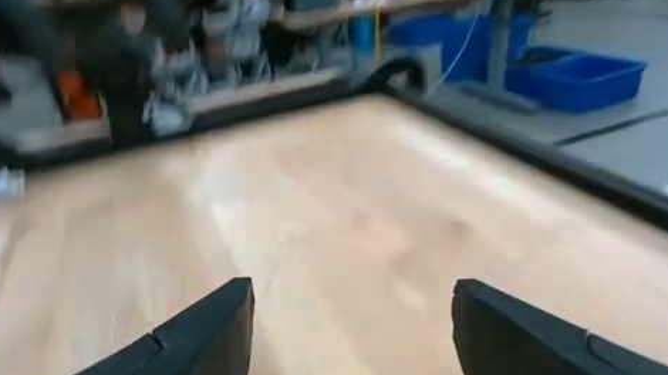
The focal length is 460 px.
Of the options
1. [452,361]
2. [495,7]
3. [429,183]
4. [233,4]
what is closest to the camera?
[452,361]

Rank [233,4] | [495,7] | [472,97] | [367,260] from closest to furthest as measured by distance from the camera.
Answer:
[367,260] < [233,4] < [495,7] < [472,97]

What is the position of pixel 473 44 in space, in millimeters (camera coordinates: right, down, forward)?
(941, -961, 3236)

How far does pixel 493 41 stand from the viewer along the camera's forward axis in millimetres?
3014

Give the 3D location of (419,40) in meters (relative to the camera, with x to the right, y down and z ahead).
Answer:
(0.721, -1.242, 4.036)

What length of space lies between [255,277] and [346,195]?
140 mm

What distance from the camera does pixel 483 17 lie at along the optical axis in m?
3.130

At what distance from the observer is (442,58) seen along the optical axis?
3.469m

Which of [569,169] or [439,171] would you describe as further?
[439,171]

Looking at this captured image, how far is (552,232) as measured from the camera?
0.367 metres

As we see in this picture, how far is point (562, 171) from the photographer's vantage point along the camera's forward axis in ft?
1.426

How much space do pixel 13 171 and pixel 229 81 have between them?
5.742ft

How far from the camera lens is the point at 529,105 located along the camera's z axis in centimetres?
295.9

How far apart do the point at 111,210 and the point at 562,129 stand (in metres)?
2.671

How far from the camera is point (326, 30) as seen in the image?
257.6 centimetres

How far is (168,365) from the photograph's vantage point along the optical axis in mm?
62

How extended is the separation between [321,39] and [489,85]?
1254mm

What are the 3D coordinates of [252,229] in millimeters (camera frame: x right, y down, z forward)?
(-74, 38, 408)

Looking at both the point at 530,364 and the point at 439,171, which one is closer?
the point at 530,364

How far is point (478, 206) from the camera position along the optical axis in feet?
1.347

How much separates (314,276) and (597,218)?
0.232 metres

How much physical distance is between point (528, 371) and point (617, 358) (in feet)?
0.044

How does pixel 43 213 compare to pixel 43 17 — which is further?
pixel 43 213
